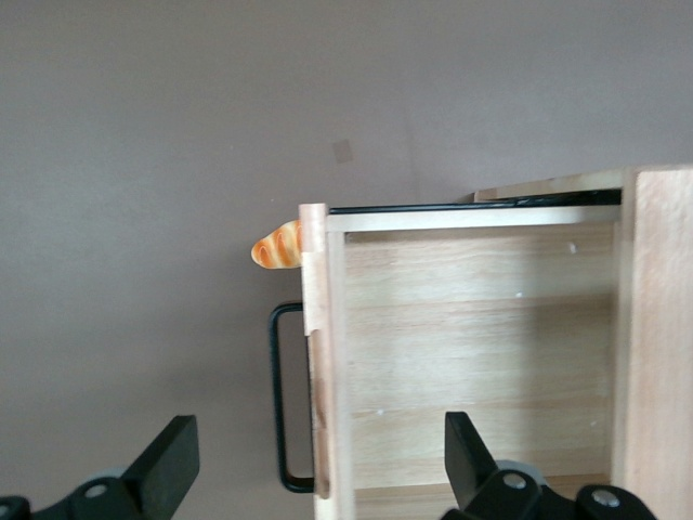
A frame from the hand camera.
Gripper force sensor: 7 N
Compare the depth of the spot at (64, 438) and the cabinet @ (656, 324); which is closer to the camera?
The cabinet @ (656, 324).
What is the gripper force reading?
The gripper force sensor reads 7 N.
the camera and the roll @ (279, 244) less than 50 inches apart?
Yes.
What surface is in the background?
A plain grey surface
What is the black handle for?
Pulling the drawer open
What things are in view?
An open wooden drawer with a black handle, part of its wooden cabinet, a bread-like object and black gripper fingers are in view.
